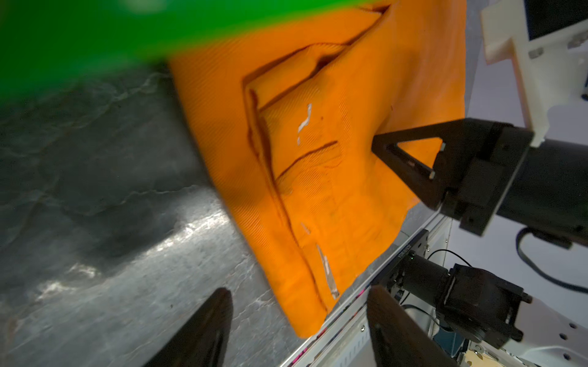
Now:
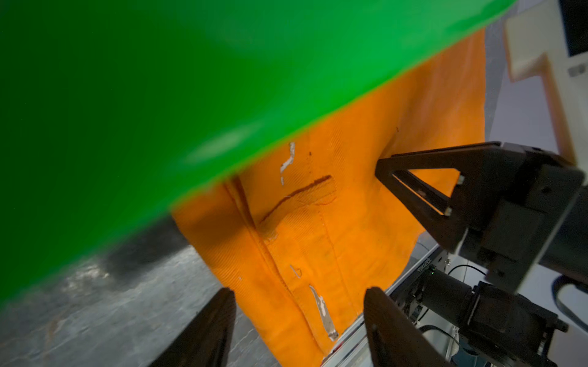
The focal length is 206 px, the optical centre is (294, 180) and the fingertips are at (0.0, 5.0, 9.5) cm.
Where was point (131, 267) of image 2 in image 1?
[96, 263]
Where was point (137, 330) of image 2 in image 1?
[107, 326]
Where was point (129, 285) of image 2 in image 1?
[94, 281]
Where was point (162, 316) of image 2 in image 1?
[134, 310]
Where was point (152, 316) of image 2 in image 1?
[123, 312]
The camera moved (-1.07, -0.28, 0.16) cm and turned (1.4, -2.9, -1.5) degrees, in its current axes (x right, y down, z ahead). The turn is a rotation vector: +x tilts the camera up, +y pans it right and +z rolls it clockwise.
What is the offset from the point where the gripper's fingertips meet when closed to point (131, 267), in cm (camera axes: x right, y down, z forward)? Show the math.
Same point in image 1: (96, 263)
Lens distortion: small
Corrected for the turn = (96, 263) rotated by (-1.4, 2.9, 1.5) degrees = (111, 260)
Disparity in x = 111 - 131 = -20 px
Pixels from centre = 111 - 294 = -183 px
Depth = (focal length · move right - pixels from centre · move ahead) / disparity = (206 · (-1.07) - (-183) · 0.16) / (-20) = (-220.42 - (-29.28)) / (-20) = -191.14 / (-20) = 9.6 cm
Right of the camera ≈ -7.6 cm
Down from the camera ≈ 3.8 cm
From the fingertips = (right, down, depth) - fingertips = (-7.6, 3.8, 9.6) - (0.0, 5.0, 9.5) = (-7.6, -1.2, 0.1) cm
Between the fingers? no
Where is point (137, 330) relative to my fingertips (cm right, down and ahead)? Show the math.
Same point in image 1: (107, 326)
Lens distortion: small
Corrected for the turn = (107, 326) rotated by (-1.4, 2.9, 1.5) degrees = (119, 322)
Disparity in x = 119 - 137 = -18 px
Pixels from centre = 119 - 294 = -175 px
Depth = (focal length · move right - pixels from centre · move ahead) / disparity = (206 · (-1.07) - (-175) · 0.16) / (-18) = (-220.42 - (-28)) / (-18) = -192.42 / (-18) = 10.7 cm
Right of the camera ≈ -8.2 cm
Down from the camera ≈ 7.3 cm
From the fingertips = (right, down, depth) - fingertips = (-8.2, 7.3, 10.7) - (0.0, 5.0, 9.5) = (-8.2, 2.3, 1.2) cm
Between the fingers? no
